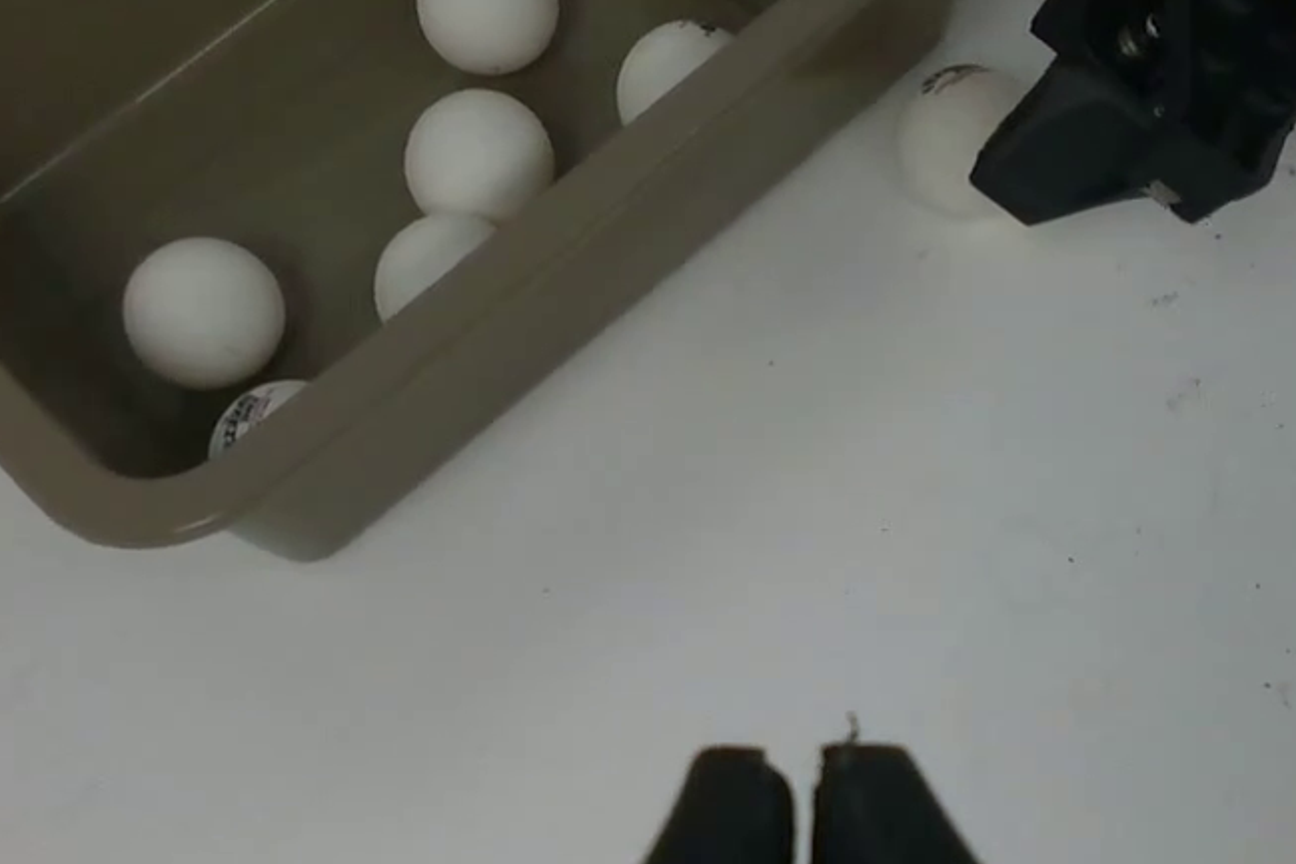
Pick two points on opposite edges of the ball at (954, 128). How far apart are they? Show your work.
True size ≈ 3.8 cm
Endpoints: (936, 209), (970, 64)
Apparent size = √((970 - 936)² + (209 - 64)²) = 149 px
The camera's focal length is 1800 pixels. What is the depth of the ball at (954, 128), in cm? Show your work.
Depth = focal length · true size / apparent size = 1800 · 3.8 / 149 = 45.9 cm
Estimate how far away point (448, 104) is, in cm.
49.2
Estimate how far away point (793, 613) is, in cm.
44.0
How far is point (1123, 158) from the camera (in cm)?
39.6
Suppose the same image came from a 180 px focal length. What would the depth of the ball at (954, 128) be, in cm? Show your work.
Depth = focal length · true size / apparent size = 180 · 3.8 / 149 = 4.6 cm
